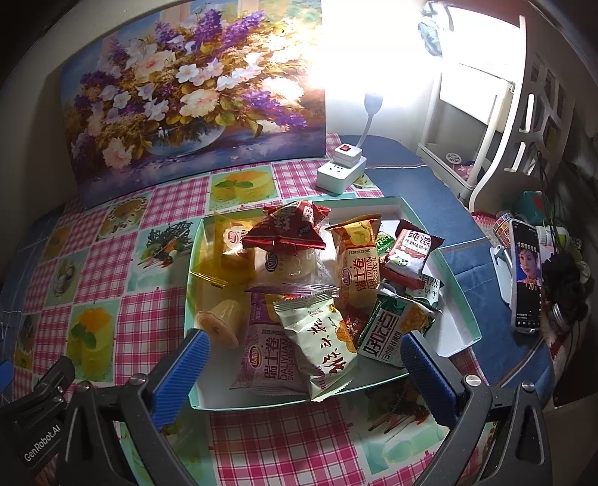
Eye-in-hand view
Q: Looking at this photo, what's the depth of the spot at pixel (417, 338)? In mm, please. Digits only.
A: 90
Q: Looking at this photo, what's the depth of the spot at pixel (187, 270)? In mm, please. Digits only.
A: 267
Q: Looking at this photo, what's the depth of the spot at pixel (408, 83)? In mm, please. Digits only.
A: 420
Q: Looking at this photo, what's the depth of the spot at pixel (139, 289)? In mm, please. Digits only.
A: 246
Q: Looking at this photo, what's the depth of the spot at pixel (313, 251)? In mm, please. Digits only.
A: 226
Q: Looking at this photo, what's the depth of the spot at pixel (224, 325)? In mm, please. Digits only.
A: 184
